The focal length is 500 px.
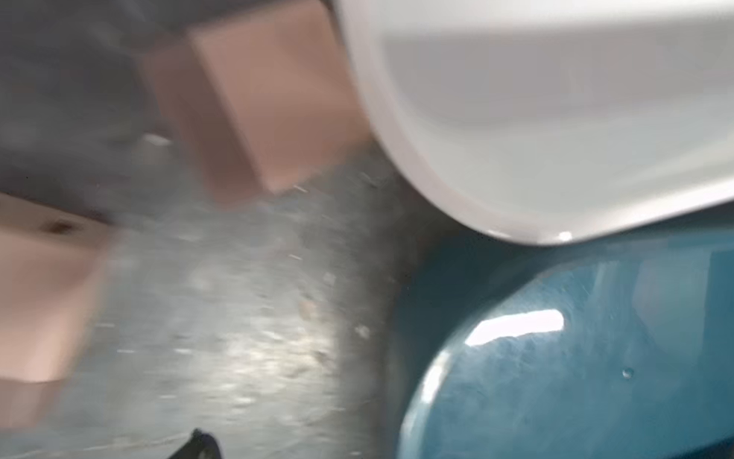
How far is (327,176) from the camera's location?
0.545ft

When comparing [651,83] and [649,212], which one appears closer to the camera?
[649,212]

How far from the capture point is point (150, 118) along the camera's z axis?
15.5cm

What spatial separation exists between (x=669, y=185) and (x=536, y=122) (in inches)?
2.26

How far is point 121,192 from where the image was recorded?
159 millimetres

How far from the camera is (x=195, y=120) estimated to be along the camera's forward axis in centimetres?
13.2

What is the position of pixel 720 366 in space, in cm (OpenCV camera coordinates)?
(17.4, 6.4, 22.1)

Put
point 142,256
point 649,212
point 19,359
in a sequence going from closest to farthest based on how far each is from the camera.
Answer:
point 649,212
point 19,359
point 142,256

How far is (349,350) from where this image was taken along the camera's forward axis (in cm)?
18.4

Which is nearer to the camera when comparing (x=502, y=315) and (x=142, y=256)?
(x=142, y=256)

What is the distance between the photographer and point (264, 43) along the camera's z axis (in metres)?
0.13

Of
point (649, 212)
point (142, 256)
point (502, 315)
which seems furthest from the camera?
point (502, 315)

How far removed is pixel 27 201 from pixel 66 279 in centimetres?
3.1

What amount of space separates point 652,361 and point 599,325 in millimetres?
38

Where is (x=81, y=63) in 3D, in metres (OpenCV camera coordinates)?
(-0.073, -0.042, 0.148)

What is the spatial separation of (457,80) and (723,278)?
0.16 meters

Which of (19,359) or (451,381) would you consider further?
(451,381)

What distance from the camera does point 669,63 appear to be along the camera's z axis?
6.80 inches

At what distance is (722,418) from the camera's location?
230 millimetres

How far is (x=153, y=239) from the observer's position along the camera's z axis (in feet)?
0.54

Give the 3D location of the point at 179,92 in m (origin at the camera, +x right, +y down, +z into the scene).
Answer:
(-0.043, -0.031, 0.130)

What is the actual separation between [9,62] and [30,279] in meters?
0.05
